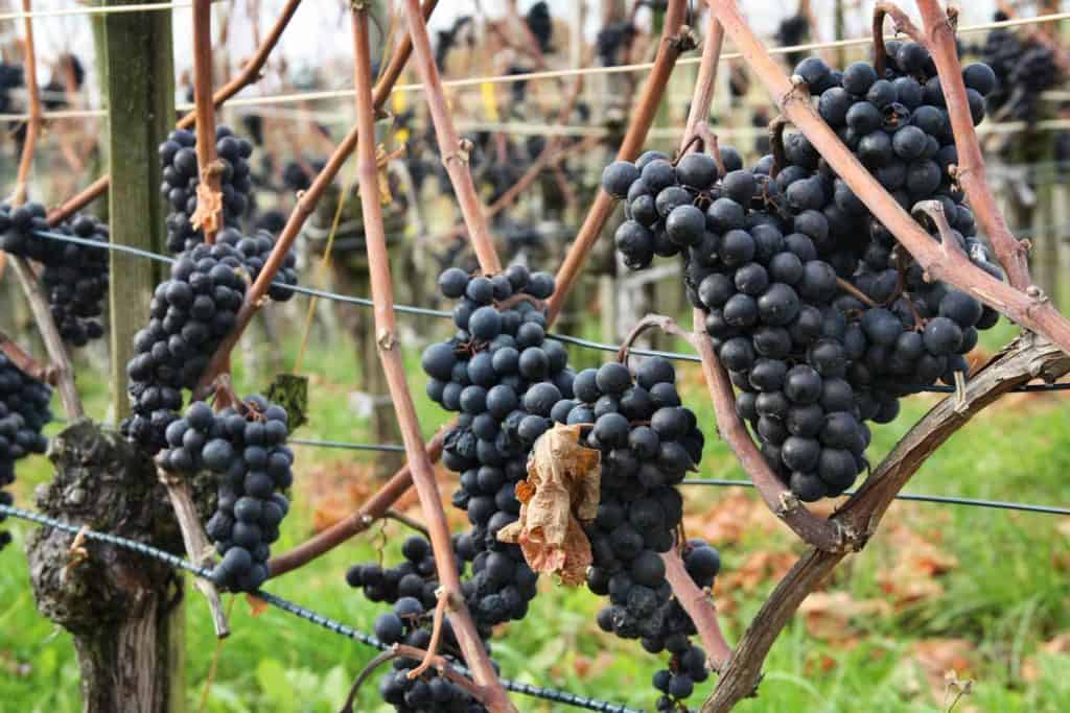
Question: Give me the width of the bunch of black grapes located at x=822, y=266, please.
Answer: 15.6 centimeters

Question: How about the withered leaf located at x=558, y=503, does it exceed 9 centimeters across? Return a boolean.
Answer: false

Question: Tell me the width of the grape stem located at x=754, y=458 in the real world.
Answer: 0.9 centimeters

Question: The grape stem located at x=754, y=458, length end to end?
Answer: 11.4 centimeters

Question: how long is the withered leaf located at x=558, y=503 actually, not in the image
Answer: 6.4 centimeters

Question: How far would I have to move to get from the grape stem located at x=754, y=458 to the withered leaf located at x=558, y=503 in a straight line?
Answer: 8.8 centimeters

